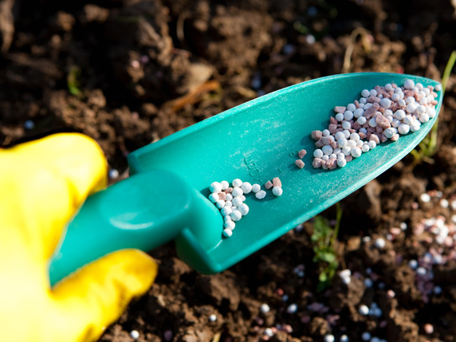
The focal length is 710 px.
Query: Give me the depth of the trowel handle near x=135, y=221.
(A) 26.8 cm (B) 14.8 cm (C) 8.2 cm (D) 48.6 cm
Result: (A) 26.8 cm
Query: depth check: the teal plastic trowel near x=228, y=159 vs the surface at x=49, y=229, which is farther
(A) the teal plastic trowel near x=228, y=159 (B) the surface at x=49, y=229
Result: (A) the teal plastic trowel near x=228, y=159
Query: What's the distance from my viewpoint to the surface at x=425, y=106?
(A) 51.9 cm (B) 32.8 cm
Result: (B) 32.8 cm
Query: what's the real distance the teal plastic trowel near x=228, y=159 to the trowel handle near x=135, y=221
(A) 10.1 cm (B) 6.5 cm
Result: (B) 6.5 cm
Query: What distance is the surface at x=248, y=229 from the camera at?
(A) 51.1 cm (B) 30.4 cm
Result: (B) 30.4 cm
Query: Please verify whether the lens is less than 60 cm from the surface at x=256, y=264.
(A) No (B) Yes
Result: (B) Yes
